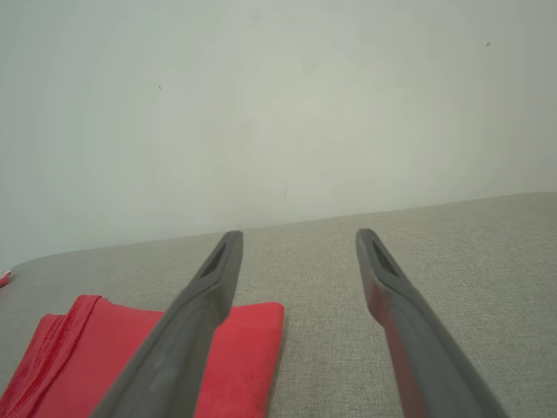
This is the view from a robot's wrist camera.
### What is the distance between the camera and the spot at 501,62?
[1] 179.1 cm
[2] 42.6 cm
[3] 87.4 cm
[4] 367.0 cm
[2] 42.6 cm

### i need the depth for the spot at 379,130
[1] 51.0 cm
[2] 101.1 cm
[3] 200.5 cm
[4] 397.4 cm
[1] 51.0 cm

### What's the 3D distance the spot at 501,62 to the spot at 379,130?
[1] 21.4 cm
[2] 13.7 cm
[1] 21.4 cm

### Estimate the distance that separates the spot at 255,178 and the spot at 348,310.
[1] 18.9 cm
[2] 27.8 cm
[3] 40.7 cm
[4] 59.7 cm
[3] 40.7 cm

